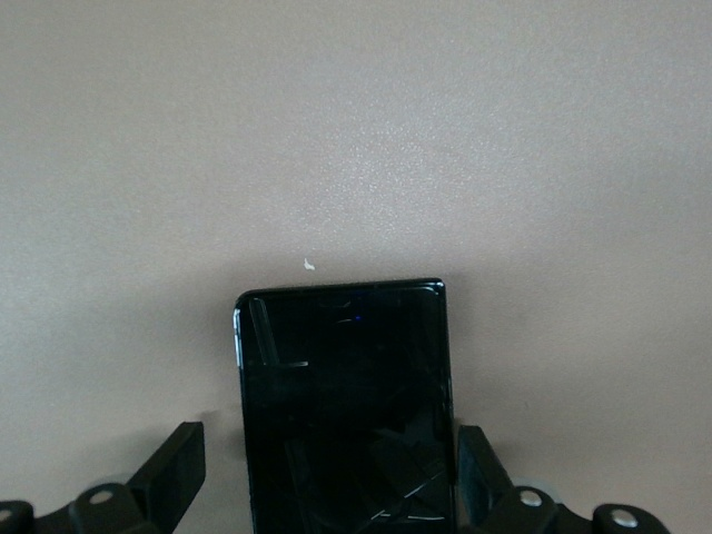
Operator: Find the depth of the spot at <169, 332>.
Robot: 15.4 cm
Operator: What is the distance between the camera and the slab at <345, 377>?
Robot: 14.3 cm
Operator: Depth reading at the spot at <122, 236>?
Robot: 15.2 cm
